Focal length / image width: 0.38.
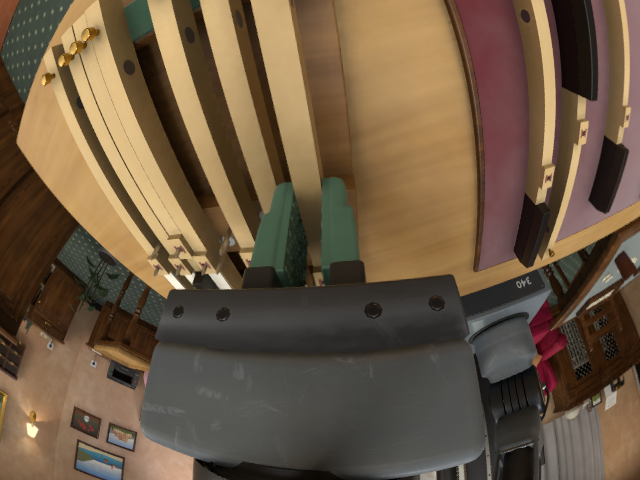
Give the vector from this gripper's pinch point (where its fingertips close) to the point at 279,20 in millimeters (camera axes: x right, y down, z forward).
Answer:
(-11, -57, -72)

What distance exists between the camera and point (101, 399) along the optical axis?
5.900 ft

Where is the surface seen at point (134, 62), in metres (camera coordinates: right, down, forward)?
(-0.107, -0.102, 0.085)

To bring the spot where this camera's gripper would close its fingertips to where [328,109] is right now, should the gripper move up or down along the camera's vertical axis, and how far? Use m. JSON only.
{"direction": "up", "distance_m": 0.066}

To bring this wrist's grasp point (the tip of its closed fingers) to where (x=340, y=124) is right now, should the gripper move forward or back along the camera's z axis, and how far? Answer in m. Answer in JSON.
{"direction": "forward", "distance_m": 0.018}

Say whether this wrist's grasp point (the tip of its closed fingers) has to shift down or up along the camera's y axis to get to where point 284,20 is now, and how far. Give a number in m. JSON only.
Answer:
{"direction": "up", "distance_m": 0.057}

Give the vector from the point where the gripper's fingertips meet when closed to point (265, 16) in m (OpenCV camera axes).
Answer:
(-0.016, -0.059, -0.073)

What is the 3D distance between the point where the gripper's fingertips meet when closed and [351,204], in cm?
4.7

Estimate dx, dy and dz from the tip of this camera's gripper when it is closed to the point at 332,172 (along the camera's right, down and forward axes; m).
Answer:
(0.012, -0.032, 0.045)

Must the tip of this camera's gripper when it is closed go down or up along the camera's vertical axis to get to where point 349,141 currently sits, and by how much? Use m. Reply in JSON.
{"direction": "up", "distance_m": 0.050}

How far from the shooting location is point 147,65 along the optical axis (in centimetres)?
10.7

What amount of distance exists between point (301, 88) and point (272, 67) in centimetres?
1.4

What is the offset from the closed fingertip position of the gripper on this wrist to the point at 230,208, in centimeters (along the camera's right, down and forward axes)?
(-5.3, -0.2, 1.4)

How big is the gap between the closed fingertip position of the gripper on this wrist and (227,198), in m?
0.054

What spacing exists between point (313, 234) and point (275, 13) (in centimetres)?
10.5

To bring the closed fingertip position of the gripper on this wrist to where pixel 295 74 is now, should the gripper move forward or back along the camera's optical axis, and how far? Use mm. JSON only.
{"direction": "back", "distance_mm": 56}

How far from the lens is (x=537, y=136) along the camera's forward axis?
0.418ft

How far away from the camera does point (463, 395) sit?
0.042m

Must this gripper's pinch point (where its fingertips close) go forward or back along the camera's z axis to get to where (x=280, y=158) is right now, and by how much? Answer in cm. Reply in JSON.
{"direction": "forward", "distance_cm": 3.7}
